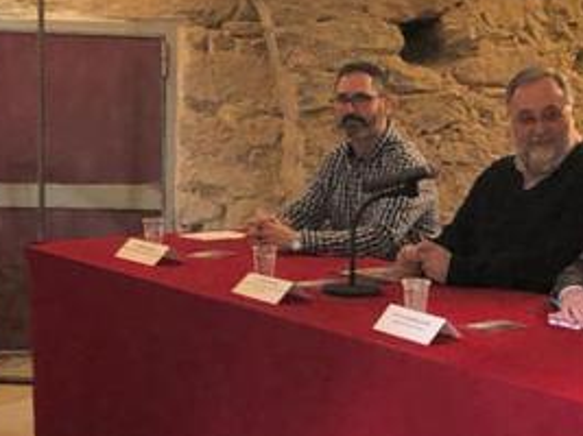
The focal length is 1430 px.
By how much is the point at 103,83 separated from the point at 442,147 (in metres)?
1.67

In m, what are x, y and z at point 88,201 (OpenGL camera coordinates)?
(-0.93, 0.07, -6.68)

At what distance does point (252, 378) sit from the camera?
11.9ft

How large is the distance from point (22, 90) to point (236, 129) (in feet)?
3.24

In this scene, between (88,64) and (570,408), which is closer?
(570,408)

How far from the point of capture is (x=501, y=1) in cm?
599

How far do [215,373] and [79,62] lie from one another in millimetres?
3162

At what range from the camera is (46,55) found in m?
6.62

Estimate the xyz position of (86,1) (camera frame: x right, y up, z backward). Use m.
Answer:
(-0.93, 0.98, -6.62)

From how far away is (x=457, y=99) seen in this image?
6000 mm

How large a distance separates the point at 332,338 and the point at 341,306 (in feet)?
1.00

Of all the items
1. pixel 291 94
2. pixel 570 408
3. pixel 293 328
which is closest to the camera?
pixel 570 408

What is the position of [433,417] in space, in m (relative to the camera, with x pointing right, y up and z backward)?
(0.30, -0.42, -3.00)

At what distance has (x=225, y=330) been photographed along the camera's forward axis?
147 inches

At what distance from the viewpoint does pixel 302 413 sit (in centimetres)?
344

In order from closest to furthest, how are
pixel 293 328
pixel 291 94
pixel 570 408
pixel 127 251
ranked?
pixel 570 408 < pixel 293 328 < pixel 127 251 < pixel 291 94

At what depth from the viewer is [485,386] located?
2.85m

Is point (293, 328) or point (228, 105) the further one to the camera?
point (228, 105)

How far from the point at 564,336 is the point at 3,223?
3.98 m

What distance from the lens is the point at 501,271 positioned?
3.97m

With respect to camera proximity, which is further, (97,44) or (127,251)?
(97,44)

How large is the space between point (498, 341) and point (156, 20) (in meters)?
3.85

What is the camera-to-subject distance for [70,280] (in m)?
4.52
